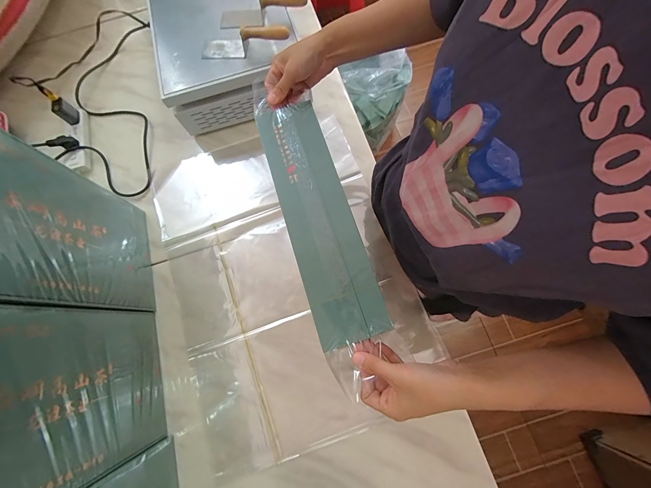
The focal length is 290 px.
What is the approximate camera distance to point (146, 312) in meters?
0.58

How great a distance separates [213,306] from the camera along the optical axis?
0.62 metres

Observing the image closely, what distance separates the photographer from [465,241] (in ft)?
0.94

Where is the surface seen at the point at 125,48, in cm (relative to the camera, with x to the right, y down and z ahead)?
(-55.8, -54.5, 80.8)

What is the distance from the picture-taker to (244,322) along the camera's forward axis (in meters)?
0.59

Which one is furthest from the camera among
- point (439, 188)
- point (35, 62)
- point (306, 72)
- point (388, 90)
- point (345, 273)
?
point (388, 90)

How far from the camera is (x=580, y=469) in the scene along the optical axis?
3.309ft

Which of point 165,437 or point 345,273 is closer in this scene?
point 345,273

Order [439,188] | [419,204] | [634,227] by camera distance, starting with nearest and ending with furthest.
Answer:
[634,227]
[439,188]
[419,204]

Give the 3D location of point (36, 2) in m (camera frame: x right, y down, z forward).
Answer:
(-0.734, -0.614, 0.737)

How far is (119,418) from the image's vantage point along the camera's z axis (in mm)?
497

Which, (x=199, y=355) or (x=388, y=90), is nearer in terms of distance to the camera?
(x=199, y=355)

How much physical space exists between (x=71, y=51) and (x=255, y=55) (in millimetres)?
614

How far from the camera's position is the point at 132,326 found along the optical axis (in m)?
0.55

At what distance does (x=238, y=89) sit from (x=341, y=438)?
72.8 centimetres

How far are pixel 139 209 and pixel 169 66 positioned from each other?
31.8 cm

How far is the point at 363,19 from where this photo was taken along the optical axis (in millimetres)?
396

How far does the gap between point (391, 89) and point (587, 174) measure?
1117mm

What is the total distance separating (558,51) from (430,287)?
0.34m

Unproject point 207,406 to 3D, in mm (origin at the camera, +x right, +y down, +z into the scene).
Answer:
(-228, 313, 560)

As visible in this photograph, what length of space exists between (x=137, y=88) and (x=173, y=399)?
78.1cm

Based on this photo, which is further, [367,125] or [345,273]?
[367,125]

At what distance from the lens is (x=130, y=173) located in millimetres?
704
